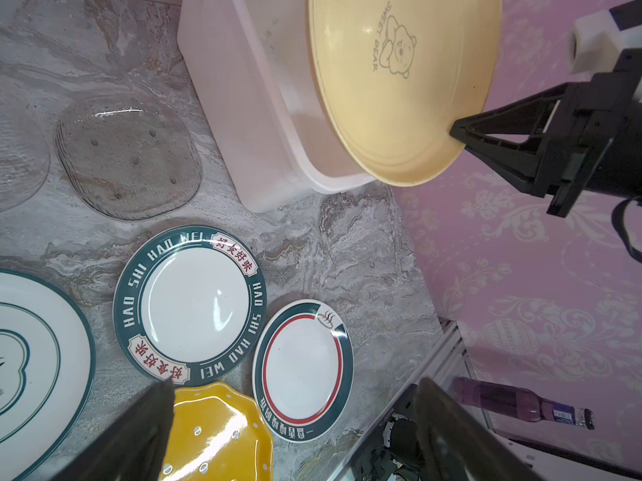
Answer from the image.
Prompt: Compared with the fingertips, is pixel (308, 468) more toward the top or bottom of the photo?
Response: Bottom.

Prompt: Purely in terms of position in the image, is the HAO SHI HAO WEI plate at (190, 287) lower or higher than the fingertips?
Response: Higher.

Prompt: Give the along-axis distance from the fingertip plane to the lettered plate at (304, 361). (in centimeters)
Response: About 23.1 cm.

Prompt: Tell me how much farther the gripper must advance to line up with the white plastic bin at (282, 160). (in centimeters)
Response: About 21.8 cm.

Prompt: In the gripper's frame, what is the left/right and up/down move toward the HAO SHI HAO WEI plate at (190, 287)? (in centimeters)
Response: 13.1 cm to the left / 12.0 cm down.

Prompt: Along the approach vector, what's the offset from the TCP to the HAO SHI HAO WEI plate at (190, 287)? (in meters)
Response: About 0.220 m.

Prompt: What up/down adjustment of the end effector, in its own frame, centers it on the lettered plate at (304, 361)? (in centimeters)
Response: 25.9 cm down.

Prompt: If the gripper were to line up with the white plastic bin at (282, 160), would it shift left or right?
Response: Left.

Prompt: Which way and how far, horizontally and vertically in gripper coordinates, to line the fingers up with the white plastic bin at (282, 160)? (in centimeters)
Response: 1.2 cm to the left / 2.9 cm up.

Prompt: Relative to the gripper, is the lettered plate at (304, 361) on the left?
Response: Nope.

